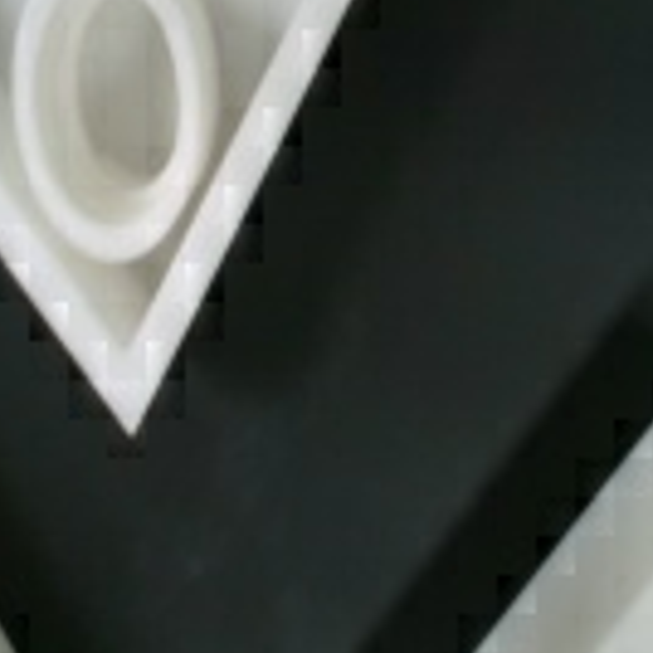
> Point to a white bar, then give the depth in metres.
(640, 601), 0.155 meters
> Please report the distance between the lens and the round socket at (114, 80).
0.167 meters
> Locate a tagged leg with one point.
I can't tell, because I don't see any tagged leg.
